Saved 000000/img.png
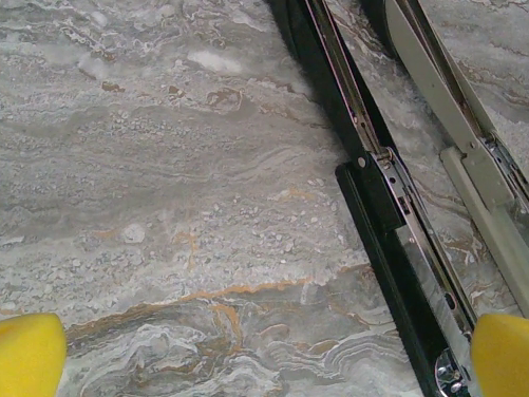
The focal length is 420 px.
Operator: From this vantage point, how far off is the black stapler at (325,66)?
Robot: Around 9.5 inches.
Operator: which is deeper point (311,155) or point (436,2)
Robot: I'd go with point (436,2).
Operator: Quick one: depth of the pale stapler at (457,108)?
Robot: It's about 10.4 inches away.
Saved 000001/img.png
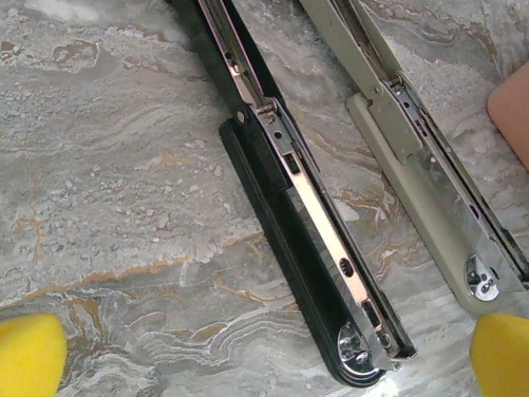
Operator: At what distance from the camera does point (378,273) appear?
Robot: Approximately 9.2 inches.
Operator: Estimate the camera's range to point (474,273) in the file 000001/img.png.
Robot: Looks like 9.8 inches.
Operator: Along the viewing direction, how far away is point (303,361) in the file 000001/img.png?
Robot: Close to 8.2 inches.
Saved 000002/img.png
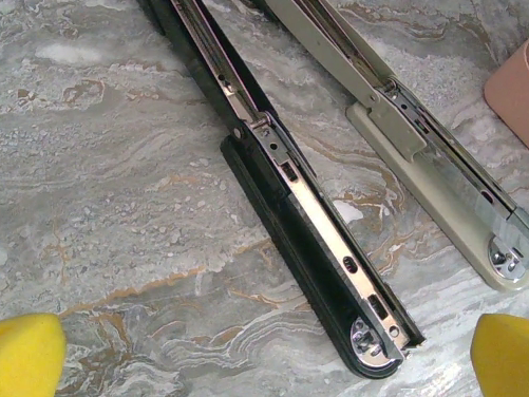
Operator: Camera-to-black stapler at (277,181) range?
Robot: That's 8.2 inches.
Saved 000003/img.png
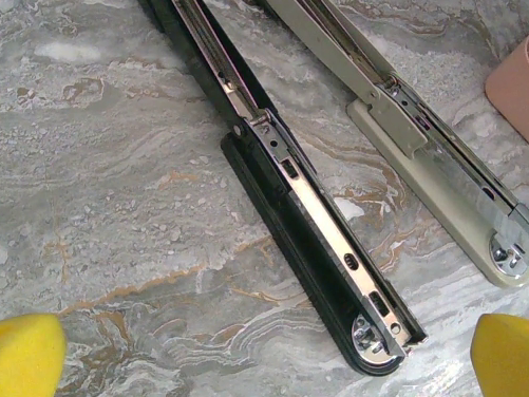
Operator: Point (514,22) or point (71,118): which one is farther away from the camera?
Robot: It's point (514,22).
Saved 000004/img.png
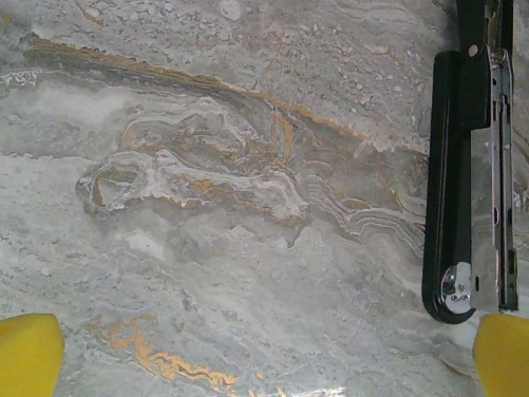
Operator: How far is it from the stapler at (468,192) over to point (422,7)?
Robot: Best guess: 4.3 inches.
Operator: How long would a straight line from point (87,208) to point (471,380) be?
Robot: 9.2 inches or so.
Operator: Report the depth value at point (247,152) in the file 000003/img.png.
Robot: I'd estimate 8.7 inches.
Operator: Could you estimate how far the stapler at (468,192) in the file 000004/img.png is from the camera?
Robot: I'd estimate 8.9 inches.
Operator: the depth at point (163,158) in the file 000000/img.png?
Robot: Approximately 8.8 inches.
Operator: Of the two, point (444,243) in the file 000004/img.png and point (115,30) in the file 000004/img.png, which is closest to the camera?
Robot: Point (115,30) in the file 000004/img.png sits closer.
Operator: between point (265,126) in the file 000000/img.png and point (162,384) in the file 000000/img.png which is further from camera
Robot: Point (265,126) in the file 000000/img.png is more distant.
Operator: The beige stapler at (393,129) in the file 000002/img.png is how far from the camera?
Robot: I'd estimate 9.7 inches.
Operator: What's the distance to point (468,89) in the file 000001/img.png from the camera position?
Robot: Roughly 11.6 inches.
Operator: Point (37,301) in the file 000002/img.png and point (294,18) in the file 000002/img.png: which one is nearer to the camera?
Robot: Closer: point (37,301) in the file 000002/img.png
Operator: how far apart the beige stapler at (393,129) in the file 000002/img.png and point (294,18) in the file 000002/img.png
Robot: They're about 3.6 inches apart.
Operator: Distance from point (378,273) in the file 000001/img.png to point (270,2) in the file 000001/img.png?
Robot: Looks like 6.8 inches.
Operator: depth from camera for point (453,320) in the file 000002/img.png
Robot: 9.6 inches, roughly.
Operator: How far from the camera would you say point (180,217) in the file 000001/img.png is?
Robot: It's about 8.0 inches away.
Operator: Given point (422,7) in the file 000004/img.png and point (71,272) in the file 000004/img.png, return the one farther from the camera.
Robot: Point (422,7) in the file 000004/img.png is further.
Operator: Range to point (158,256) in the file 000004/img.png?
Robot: It's roughly 7.2 inches from the lens.
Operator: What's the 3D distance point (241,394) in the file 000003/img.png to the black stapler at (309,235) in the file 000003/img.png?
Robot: Just about 3.3 inches.
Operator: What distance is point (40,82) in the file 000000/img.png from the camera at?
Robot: Maybe 8.4 inches.
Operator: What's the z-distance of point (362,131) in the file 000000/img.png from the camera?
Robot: Depth: 9.3 inches.
